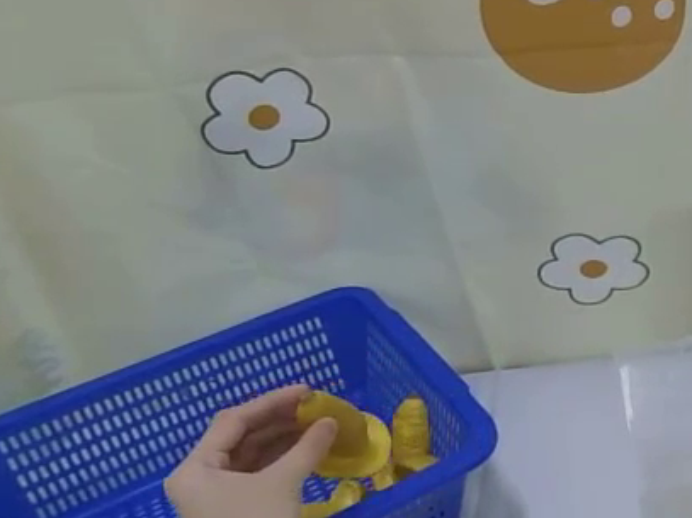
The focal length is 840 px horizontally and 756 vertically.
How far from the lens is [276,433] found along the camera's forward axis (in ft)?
1.73

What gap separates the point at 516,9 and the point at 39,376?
541 mm

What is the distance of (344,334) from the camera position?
76.6cm

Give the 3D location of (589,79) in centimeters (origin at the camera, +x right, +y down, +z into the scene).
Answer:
(16.5, -13.7, 54.6)

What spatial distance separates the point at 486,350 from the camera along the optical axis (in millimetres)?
757

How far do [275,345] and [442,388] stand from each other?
0.19m

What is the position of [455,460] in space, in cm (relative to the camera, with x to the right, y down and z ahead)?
(7.4, 14.6, 56.1)

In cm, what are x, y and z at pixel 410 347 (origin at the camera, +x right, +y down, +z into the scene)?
(5.2, 7.6, 66.7)

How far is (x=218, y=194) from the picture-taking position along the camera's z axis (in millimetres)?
696

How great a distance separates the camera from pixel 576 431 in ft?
2.21

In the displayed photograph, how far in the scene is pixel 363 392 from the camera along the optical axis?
785mm

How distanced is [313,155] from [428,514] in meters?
0.30

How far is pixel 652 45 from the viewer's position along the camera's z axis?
0.52m

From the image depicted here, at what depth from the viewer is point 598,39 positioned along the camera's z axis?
52.2 centimetres

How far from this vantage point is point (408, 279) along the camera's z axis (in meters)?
0.72
